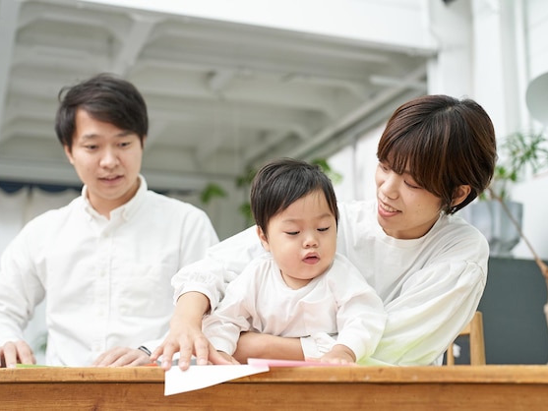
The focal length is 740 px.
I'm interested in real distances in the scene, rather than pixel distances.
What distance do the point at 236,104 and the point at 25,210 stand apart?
265 cm

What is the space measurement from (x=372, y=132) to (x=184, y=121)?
1850 millimetres

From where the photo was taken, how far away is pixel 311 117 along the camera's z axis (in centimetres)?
692

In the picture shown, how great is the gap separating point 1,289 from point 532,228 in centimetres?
278

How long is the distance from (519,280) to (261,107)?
359 cm

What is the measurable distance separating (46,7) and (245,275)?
137 inches

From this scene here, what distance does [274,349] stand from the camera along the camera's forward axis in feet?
4.20

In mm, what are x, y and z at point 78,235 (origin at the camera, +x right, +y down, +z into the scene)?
(-542, 83, 2055)

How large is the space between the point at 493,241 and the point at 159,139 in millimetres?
4638

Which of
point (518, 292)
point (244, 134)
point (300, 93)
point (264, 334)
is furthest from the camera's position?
point (244, 134)

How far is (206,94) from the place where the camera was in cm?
594

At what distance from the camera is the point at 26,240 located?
2.07m

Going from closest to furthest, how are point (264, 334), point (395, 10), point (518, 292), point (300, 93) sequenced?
point (264, 334)
point (518, 292)
point (395, 10)
point (300, 93)

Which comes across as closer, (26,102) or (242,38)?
(242,38)

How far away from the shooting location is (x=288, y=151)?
24.3ft

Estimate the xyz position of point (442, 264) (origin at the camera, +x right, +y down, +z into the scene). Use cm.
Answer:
(31, 11, 136)

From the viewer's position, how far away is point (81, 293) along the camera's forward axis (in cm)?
199

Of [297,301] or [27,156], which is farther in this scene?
[27,156]

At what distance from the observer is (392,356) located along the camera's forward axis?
128cm

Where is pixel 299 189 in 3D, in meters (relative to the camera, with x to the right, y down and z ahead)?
(0.05, -0.03, 1.35)

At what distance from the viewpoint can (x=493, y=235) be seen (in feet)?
11.6

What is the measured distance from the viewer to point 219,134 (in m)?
7.13

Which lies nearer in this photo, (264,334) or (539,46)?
(264,334)
